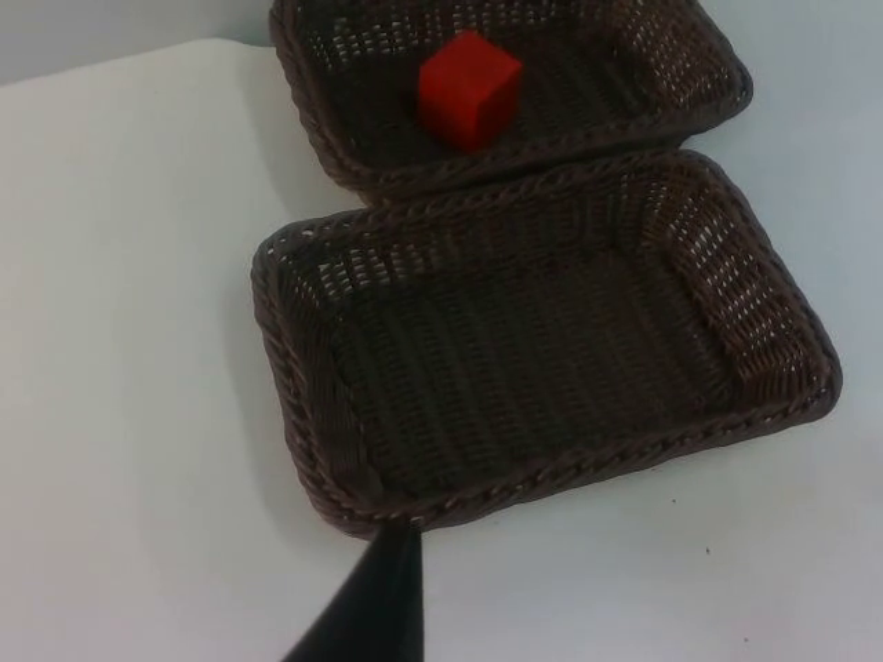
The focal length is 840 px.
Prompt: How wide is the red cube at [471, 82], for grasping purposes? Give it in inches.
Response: approximately 2.8 in

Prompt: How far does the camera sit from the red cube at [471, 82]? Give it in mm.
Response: approximately 543 mm

